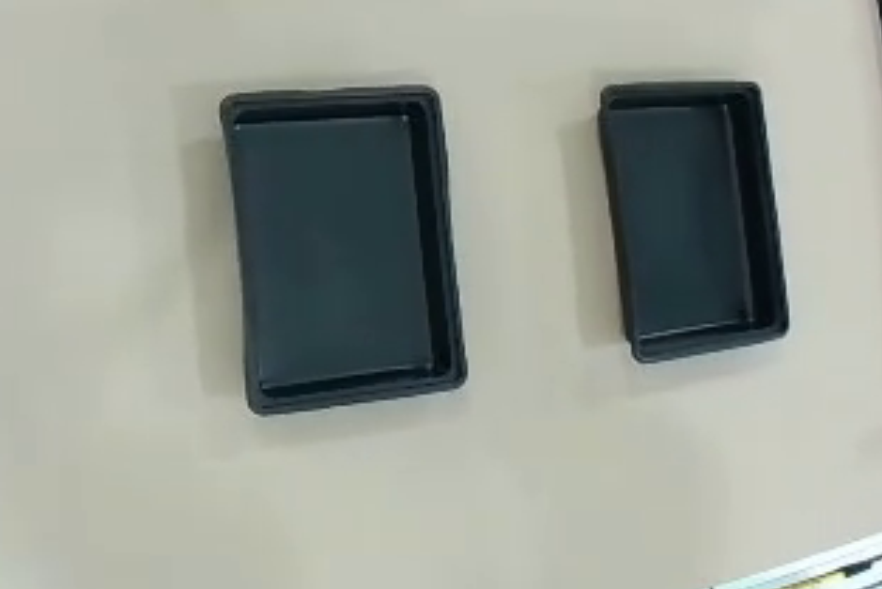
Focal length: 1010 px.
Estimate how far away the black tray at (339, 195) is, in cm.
61.6
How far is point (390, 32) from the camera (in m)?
0.64
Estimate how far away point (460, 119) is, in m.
0.66
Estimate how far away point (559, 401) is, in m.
0.69
